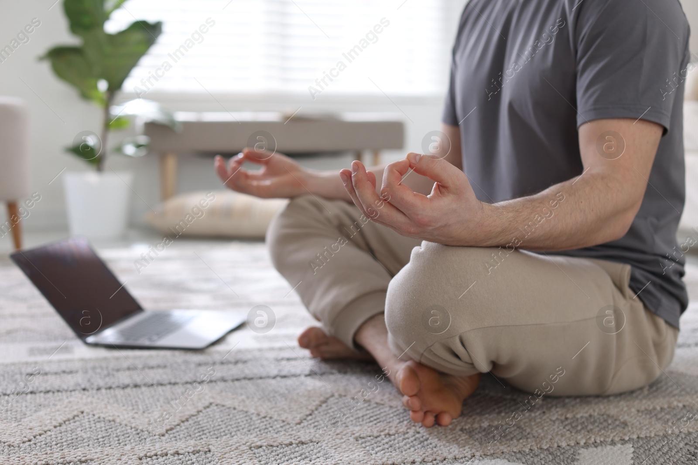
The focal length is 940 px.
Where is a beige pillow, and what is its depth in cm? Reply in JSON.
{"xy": [215, 214], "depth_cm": 285.0}
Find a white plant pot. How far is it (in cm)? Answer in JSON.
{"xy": [97, 203], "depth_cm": 292.8}
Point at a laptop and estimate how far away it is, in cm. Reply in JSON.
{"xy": [114, 302], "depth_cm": 162.7}
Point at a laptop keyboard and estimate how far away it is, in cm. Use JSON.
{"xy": [153, 327], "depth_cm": 158.7}
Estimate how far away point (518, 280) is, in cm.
117.2
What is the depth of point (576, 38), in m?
1.258
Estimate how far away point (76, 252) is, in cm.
162.5
